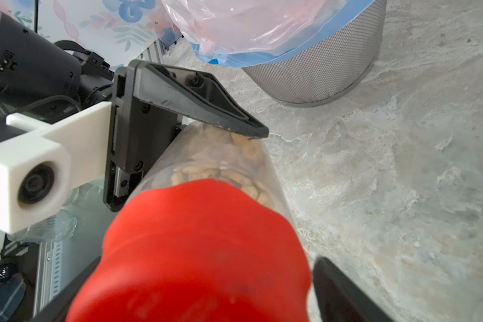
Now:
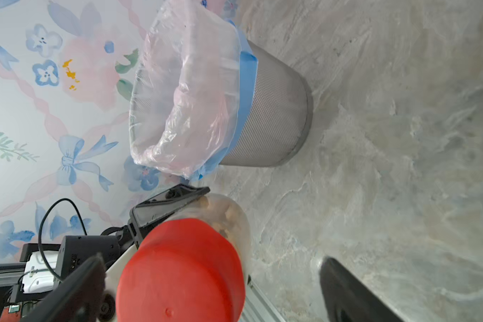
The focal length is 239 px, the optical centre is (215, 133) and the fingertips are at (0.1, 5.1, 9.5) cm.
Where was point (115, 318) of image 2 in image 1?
[49, 207]
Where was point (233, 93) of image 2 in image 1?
out of view
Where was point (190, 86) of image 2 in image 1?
out of view
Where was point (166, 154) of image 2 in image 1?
[206, 7]
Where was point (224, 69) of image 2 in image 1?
out of view
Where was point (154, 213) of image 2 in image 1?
[170, 100]
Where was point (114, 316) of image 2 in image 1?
[46, 199]
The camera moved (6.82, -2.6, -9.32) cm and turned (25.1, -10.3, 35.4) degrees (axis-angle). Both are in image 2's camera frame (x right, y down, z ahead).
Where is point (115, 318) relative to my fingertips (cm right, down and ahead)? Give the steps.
Same point in image 1: (49, 207)
Lens distortion: small
Without the rotation = (49, 207) rotated by (-25.1, 10.3, -35.4) degrees = (182, 434)
Parallax in y = 434 - 318 = 116 px
Pixels from centre = 434 - 133 = 301 px
Depth = (focal length * move down - pixels from centre * move ahead) / parallax = (239 * (-2.6) - 301 * (-9.32)) / 116 = (-621.4 - (-2805.32)) / 116 = 2183.92 / 116 = 18.8 cm
Right of the camera ~ -7.8 cm
Down from the camera ~ 13.6 cm
Offset = (right, down, depth) - fingertips = (-7.8, 13.6, 18.8) - (0.1, 5.1, 9.5) = (-7.9, 8.5, 9.3) cm
Would the fingertips close on that exact spot? no
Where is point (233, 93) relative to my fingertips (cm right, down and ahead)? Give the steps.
Same point in image 1: out of view, so can't triangulate
Estimated depth ~ 33.6 cm
Right of the camera ~ 2.6 cm
Down from the camera ~ -5.3 cm
Offset = (right, down, depth) - fingertips = (2.6, -5.3, 33.6) - (0.1, 5.1, 9.5) = (2.5, -10.4, 24.1) cm
Would the fingertips close on that exact spot? no
